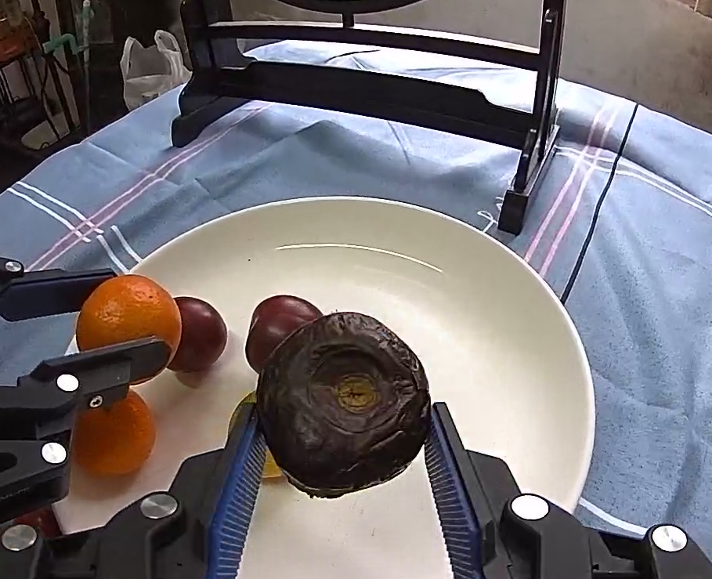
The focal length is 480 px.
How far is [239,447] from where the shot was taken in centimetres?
9.5

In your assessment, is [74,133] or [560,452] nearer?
[560,452]

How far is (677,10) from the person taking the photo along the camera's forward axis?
2.156 feet

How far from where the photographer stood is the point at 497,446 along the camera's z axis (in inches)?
7.89

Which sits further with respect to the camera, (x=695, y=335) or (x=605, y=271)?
(x=605, y=271)

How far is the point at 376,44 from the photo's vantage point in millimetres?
358

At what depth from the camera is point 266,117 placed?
463 mm

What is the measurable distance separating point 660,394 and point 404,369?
188mm

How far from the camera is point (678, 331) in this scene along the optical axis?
0.810 feet

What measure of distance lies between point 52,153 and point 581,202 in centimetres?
223.5

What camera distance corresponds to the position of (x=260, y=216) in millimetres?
294

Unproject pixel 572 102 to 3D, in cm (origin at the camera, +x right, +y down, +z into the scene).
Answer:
(23.1, -19.9, 44.9)

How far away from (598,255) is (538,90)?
126mm

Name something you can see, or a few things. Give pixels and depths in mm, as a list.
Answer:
- wrinkled dark fruit [344, 399]: 109 mm

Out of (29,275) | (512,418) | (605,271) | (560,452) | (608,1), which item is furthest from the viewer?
(608,1)

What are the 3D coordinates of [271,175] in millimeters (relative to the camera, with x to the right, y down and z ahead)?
(-69, -93, 384)

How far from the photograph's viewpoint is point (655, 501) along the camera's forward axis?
174 mm

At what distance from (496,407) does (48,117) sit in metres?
2.742
